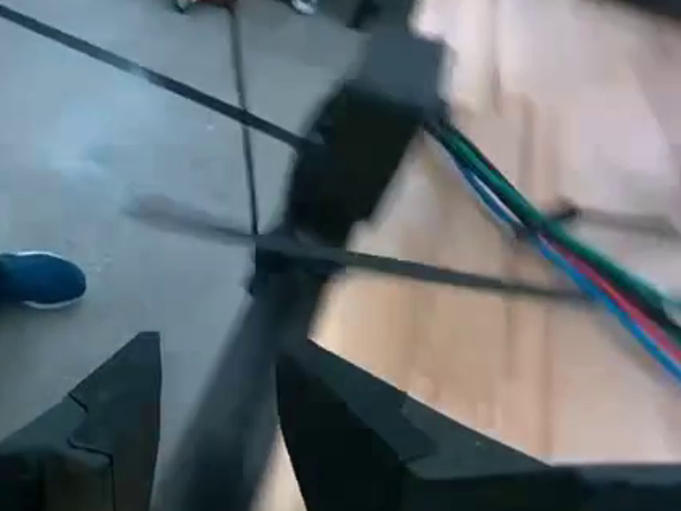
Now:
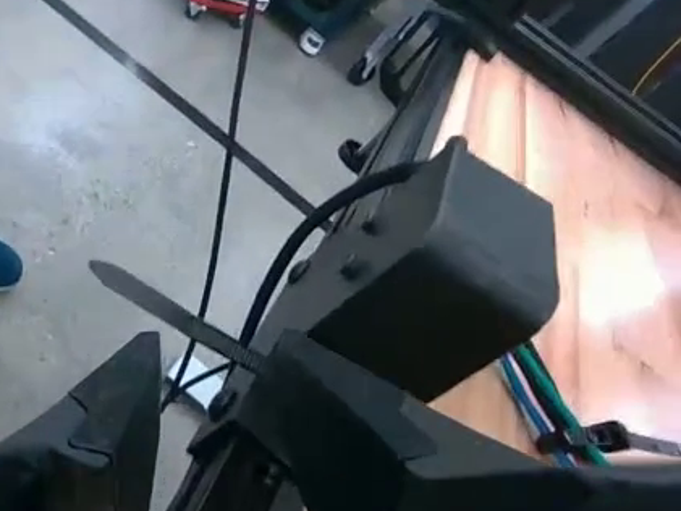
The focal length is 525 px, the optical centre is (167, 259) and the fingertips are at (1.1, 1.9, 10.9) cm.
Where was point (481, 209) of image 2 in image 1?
[389, 61]
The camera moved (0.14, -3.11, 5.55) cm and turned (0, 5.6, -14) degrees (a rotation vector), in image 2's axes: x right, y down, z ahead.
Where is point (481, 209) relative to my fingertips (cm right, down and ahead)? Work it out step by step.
In image 1: (389, 61)
Lens distortion: small
Without the rotation = (389, 61) rotated by (0, -5.6, 14) degrees = (370, 120)
Disparity in x = 370 - 481 = -111 px
Pixels from centre = 370 - 167 = 203 px
Depth = (focal length * move right - pixels from centre * move ahead) / disparity = (525 * 0.14 - 203 * 5.55) / (-111) = (73.5 - 1126.65) / (-111) = -1053.15 / (-111) = 9.5 cm
Right of the camera = (x - centre x) * depth / focal length = (481 - 167) * 9.5 / 525 = 5.7 cm
Down from the camera = (y - centre y) * depth / focal length = (209 - 259) * 9.5 / 525 = -0.9 cm
Offset = (right, down, depth) - fingertips = (5.7, -0.9, 9.5) - (1.1, 1.9, 10.9) = (4.6, -2.8, -1.4) cm
If I closed now, would that point be between the fingertips? no
